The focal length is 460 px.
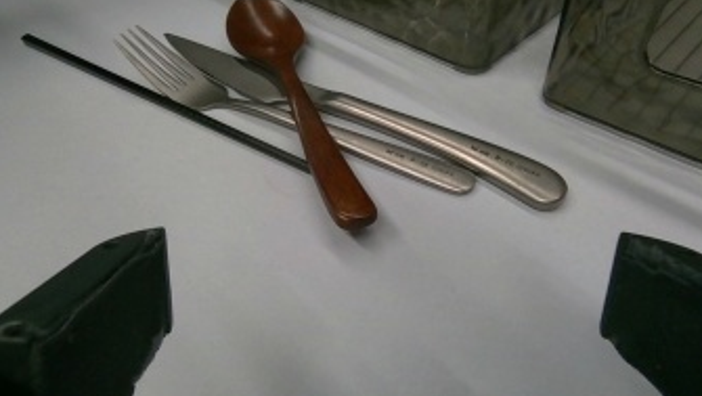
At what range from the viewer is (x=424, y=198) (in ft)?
0.573

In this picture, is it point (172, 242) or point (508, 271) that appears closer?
point (508, 271)

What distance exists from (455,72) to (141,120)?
0.159m

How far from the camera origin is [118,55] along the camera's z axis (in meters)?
0.274

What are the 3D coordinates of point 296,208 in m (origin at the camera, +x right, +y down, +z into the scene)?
(-0.021, 0.004, 0.178)

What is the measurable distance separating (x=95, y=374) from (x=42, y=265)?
139 millimetres

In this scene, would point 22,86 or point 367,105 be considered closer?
point 367,105

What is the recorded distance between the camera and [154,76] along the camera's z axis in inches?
9.95

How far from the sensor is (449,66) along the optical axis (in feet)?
0.753

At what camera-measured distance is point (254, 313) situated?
0.150 meters

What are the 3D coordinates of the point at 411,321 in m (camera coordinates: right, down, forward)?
(0.019, 0.039, 0.142)

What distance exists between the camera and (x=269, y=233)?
0.561 feet

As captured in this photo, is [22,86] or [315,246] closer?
[315,246]

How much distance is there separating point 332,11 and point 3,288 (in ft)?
0.712

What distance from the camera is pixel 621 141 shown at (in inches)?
7.20

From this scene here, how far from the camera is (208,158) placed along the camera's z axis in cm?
20.4

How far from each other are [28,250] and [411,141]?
0.536 feet

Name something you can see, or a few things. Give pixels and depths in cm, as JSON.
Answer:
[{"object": "spoon", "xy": [300, 105], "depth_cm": 20.2}]
